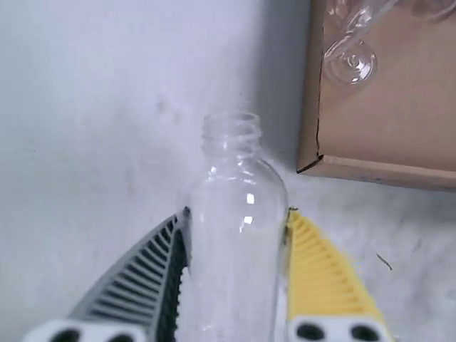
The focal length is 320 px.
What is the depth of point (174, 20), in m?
0.23
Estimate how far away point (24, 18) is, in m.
0.23
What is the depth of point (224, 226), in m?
0.12
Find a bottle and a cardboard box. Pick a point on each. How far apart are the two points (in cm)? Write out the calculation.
Bottle: pixel (236, 201), depth ≈ 11.7 cm
Cardboard box: pixel (387, 132), depth ≈ 22.1 cm
Gap in the image plane ≈ 11.2 cm
Depth gap = 22.1 - 11.7 = 10.4 cm
Distance = √(gap in the image plane² + depth gap²) = √(11.2² + 10.4²) = 15.3 cm
